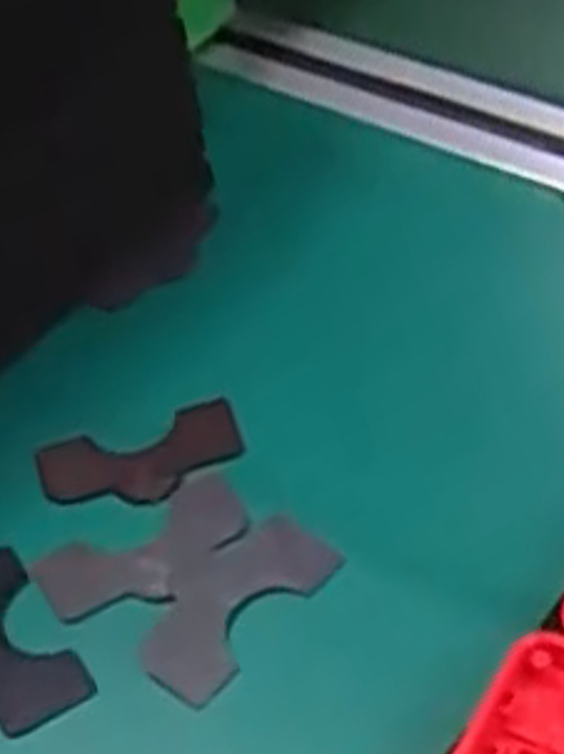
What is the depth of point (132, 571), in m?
0.38
